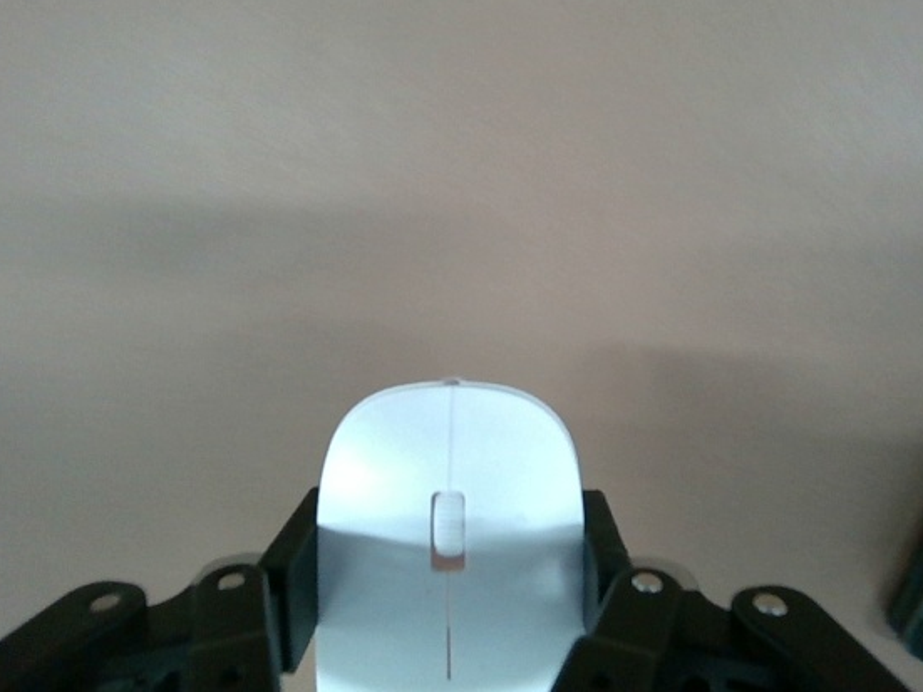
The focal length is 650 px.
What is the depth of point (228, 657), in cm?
8.7
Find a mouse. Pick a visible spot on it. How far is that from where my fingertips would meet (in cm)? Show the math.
Where the fingertips would meet: at (455, 542), depth: about 16.4 cm
Mouse: at (451, 508), depth: about 13.0 cm
Forward = object depth - fingertip depth = 13.0 - 16.4 = -3.4 cm
Right of the fingertips: about 0.1 cm
Down from the fingertips: about -2.0 cm
Straight-line distance = sqrt(forward^2 + right^2 + down^2) = sqrt((-3.4)^2 + 0.1^2 + (-2.0)^2) = 3.9 cm
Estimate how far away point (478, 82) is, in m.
0.236
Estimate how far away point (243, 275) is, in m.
0.262
